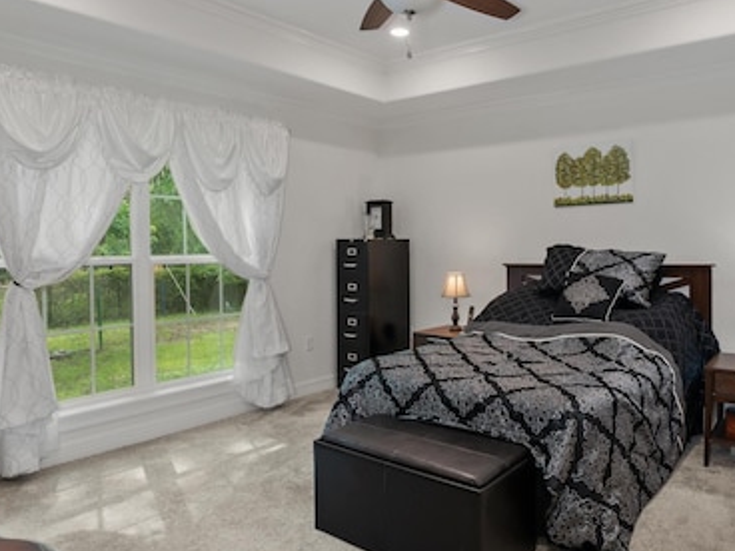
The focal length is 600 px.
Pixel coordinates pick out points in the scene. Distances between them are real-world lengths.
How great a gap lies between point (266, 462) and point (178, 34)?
252cm

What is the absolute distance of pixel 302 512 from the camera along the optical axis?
2.95 m

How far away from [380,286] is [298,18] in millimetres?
2212

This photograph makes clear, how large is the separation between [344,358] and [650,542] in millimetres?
3067

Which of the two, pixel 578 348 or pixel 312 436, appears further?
pixel 312 436

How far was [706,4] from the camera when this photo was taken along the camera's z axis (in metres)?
3.18

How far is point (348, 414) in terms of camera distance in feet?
9.99

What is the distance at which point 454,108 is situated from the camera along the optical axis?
4996 millimetres

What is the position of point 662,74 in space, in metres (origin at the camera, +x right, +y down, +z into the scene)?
(2.01, -1.37, 3.83)

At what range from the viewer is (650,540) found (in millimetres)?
2501

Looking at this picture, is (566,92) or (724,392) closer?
(724,392)

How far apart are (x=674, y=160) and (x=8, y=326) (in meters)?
4.20

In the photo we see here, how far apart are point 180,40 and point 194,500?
8.23 feet

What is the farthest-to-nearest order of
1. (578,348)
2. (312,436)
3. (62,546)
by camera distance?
1. (312,436)
2. (578,348)
3. (62,546)

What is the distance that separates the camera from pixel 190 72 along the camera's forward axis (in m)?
4.10

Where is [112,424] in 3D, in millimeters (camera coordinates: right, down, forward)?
(-1564, 918, 3959)

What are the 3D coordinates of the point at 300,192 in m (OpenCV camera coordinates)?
(-0.53, -0.69, 4.95)

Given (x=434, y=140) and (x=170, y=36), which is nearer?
(x=170, y=36)

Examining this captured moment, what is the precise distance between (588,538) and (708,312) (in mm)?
2166

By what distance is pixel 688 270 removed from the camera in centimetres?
384

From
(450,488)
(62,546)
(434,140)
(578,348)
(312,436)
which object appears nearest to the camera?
(450,488)

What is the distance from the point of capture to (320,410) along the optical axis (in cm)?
460

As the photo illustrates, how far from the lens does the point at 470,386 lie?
2.69 meters
